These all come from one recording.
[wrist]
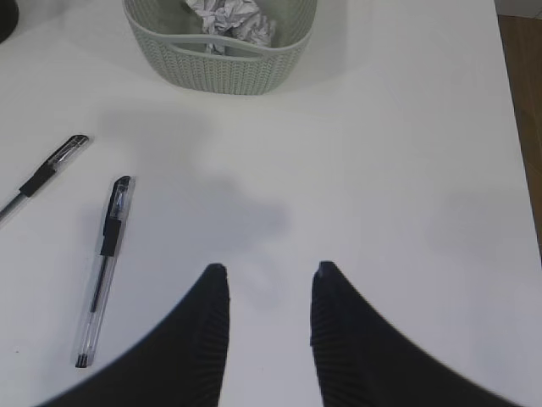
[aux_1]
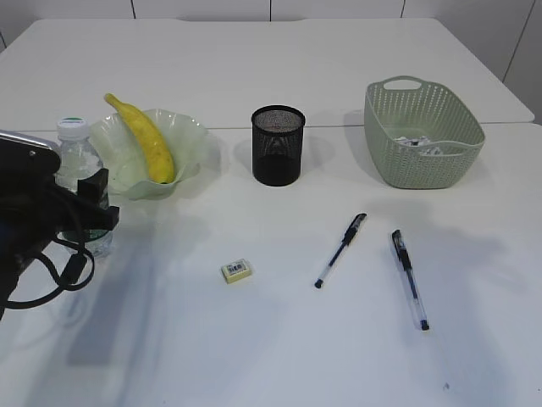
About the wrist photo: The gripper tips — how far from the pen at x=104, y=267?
roughly 25.4cm
